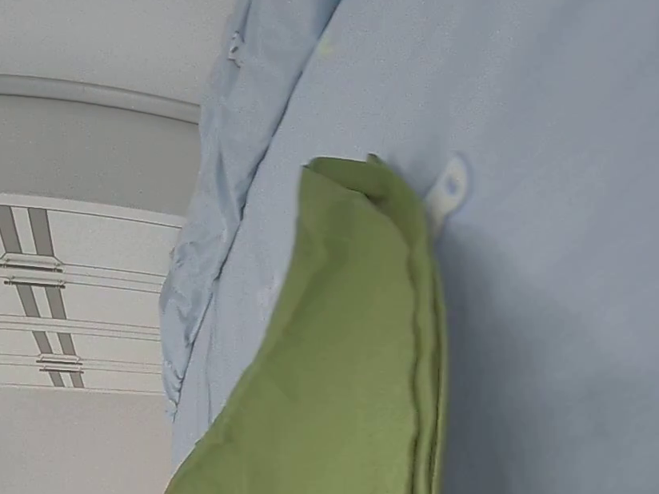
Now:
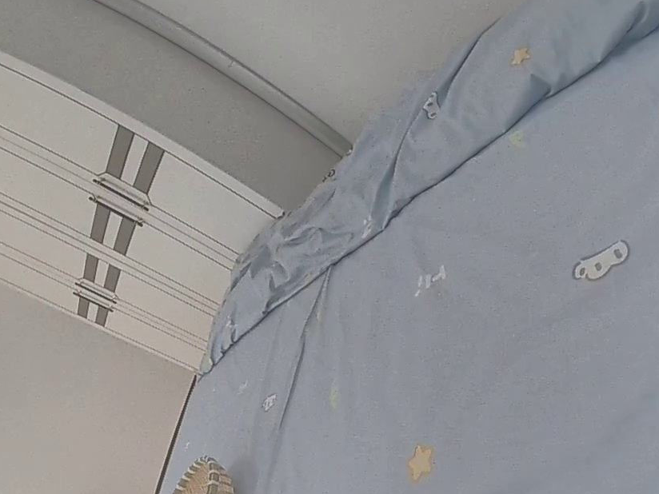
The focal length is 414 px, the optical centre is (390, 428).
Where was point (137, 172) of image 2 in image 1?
[33, 240]
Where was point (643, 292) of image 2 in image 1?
[510, 265]
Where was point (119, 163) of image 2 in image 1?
[13, 239]
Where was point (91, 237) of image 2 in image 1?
[27, 315]
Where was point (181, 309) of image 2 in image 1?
[142, 347]
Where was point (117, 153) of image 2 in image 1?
[6, 231]
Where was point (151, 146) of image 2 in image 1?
[32, 211]
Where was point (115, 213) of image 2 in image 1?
[35, 286]
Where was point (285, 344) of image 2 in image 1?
[201, 385]
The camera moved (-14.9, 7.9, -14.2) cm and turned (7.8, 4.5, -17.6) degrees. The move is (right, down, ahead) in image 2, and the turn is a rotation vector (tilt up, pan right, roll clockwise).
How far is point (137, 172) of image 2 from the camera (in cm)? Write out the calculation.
Same point in image 1: (33, 240)
Lens distortion: too large to triangulate
Estimated depth ≈ 119.6 cm
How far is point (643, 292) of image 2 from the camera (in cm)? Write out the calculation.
Same point in image 1: (510, 265)
Lens distortion: too large to triangulate
Estimated depth ≈ 27.0 cm
